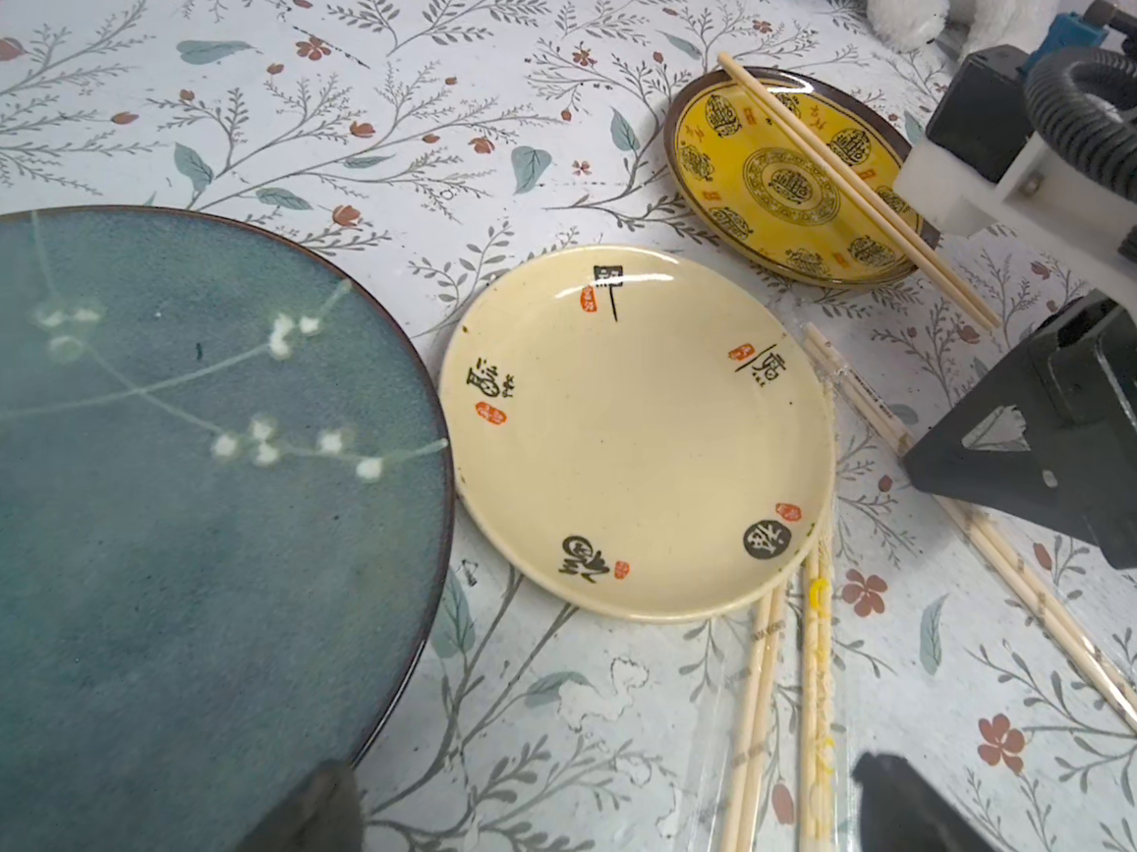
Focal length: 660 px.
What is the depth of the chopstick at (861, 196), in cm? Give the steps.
Real span ≈ 19.5 cm
Opposite edges: (718, 58), (998, 328)
Apparent span = √((998 - 718)² + (328 - 58)²) = 389 px
Distance from the camera = focal length · real span / apparent span = 660 · 19.5 / 389 = 33.1 cm
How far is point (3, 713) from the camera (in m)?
0.167
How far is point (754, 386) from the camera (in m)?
0.271
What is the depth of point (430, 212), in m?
0.292
